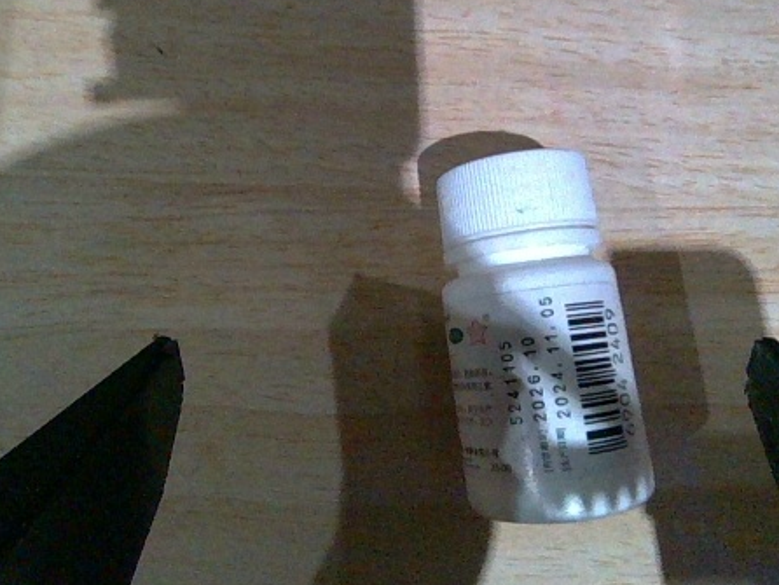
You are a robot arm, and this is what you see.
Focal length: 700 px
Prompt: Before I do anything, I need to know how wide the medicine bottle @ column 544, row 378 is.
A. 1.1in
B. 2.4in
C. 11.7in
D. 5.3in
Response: A

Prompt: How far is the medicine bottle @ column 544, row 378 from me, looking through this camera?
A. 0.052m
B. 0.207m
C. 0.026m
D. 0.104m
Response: D

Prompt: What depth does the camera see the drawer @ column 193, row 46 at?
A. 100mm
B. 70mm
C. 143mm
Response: C

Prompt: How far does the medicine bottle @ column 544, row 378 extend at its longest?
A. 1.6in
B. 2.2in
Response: B

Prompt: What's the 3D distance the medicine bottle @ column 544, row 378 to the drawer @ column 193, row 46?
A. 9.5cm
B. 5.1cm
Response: A

